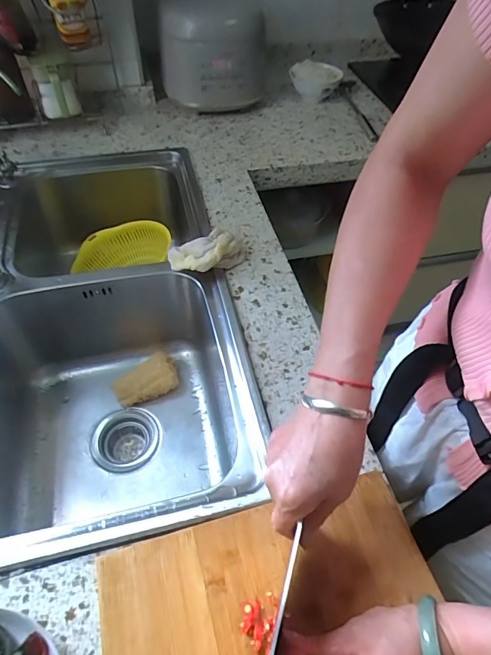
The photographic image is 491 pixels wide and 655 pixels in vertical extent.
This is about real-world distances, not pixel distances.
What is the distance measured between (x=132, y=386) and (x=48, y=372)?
0.149m

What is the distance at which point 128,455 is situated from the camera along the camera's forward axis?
73.0 centimetres

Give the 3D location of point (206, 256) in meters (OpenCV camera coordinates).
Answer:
(-0.058, -0.106, 0.622)

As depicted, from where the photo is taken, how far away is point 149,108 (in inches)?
39.30

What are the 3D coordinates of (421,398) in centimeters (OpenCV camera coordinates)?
(16.9, 6.8, 39.6)

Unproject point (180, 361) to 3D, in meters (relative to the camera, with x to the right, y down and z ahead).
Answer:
(-0.122, 0.064, 0.778)

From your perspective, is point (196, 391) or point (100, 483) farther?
point (196, 391)

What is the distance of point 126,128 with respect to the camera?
91.7 cm

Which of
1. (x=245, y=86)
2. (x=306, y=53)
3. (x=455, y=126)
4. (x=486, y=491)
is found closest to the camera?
(x=455, y=126)

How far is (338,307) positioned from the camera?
0.336 m

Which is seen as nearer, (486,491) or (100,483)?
(486,491)

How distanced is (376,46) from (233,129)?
692mm

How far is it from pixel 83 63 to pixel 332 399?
35.90 inches

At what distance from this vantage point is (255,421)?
19.31 inches

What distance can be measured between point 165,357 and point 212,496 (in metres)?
0.355

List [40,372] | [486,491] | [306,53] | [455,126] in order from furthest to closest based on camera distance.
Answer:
[306,53], [40,372], [486,491], [455,126]

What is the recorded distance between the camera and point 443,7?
1.214m

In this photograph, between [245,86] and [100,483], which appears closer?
[100,483]

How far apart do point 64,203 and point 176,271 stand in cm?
35.9

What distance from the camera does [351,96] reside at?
3.609 ft

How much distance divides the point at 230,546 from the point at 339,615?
0.110 meters

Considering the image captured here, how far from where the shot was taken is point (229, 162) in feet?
2.791

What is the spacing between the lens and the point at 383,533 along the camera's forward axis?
0.401m
